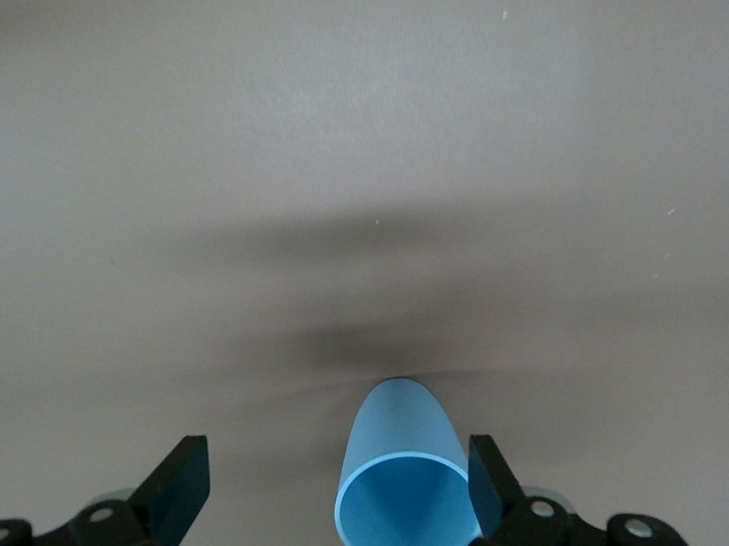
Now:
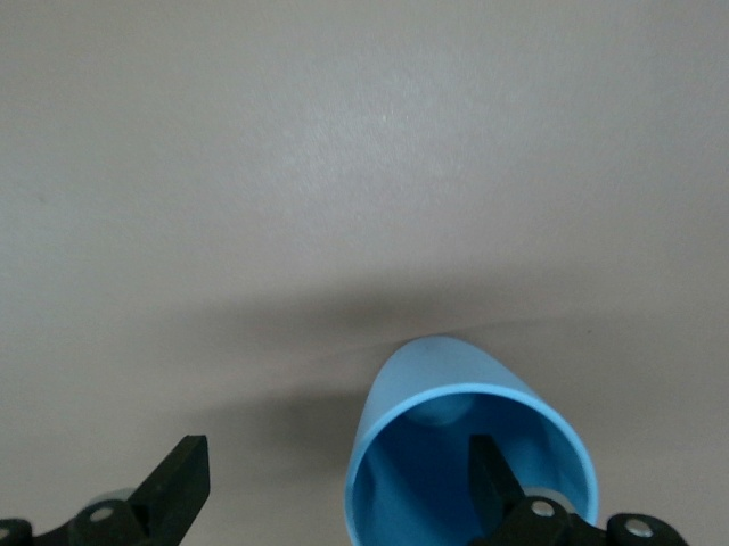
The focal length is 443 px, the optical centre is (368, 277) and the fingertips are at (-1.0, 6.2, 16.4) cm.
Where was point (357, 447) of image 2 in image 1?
[344, 476]
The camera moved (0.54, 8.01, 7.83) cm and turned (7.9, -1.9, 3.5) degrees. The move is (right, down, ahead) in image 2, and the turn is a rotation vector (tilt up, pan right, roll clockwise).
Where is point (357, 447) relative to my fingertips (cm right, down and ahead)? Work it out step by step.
In image 1: (344, 476)
Lens distortion: small
Corrected for the turn = (344, 476) rotated by (-7.9, 1.9, -3.5) degrees = (373, 555)
Shift in y = 555 − 447 = 108 px
Pixels from centre = 555 − 277 = 278 px
Depth = (focal length × move down − pixels from centre × move ahead) ÷ shift = (443 × 8.01 − 278 × 7.83) ÷ 108 = (3548.43 − 2176.74) ÷ 108 = 1371.69 ÷ 108 = 12.7 cm
Right of the camera = (x − centre x) × depth ÷ focal length = (357 − 368) × 12.7 ÷ 443 = -0.3 cm
Down from the camera = (y − centre y) × depth ÷ focal length = (447 − 277) × 12.7 ÷ 443 = 4.9 cm
From the fingertips = (right, down, depth) − fingertips = (-0.3, 4.9, 12.7) − (-1.0, 6.2, 16.4) = (0.7, -1.3, -3.7) cm
Would closing now pinch that exact spot? maybe
